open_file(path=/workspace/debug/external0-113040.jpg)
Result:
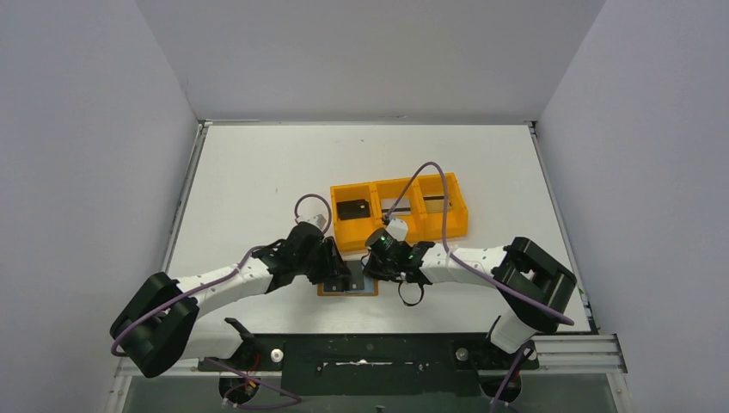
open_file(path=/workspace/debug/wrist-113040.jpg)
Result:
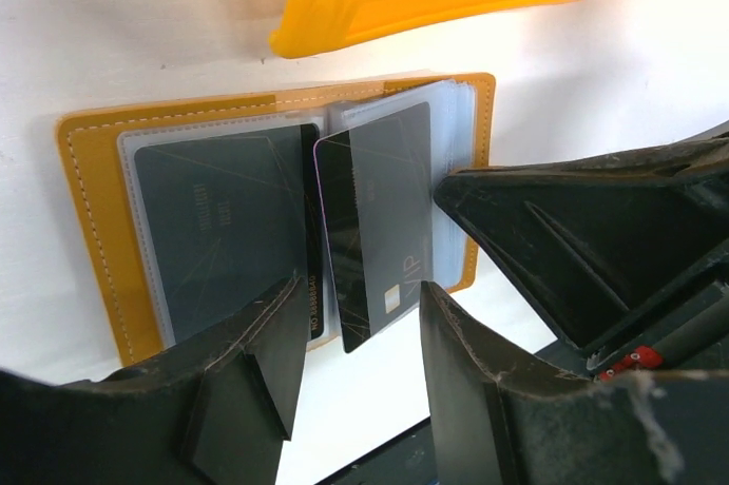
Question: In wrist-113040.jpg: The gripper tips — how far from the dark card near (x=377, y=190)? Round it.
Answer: Looks like 4 cm.

